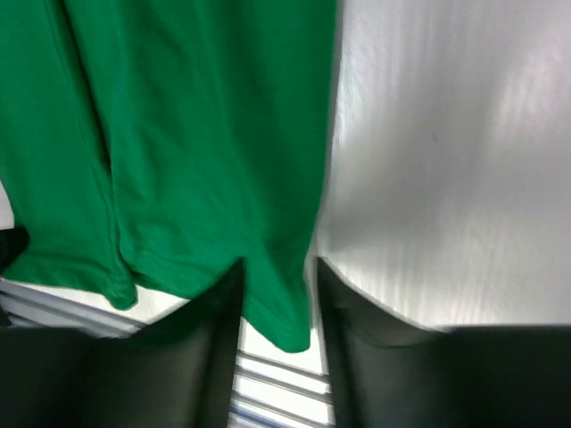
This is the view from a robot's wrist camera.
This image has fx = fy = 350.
Which lies at the greater depth: the surface at <335, 105> or the surface at <46, 86>?
a. the surface at <335, 105>
b. the surface at <46, 86>
Answer:
b
Tell me the distance between the t-shirt at <196, 134> and the surface at <507, 252>.
a. 20 centimeters
b. 9 centimeters
c. 6 centimeters
d. 13 centimeters
Answer:
d
The surface at <501, 309>: less than 6 centimeters from camera?
a. Yes
b. No
Answer:
b
distance camera the t-shirt at <196, 134>
a. 15 centimeters
b. 10 centimeters
Answer:
a
Could you estimate how far the surface at <507, 252> is from the camera?
a. 6 centimeters
b. 1 centimeter
c. 3 centimeters
d. 12 centimeters
Answer:
d
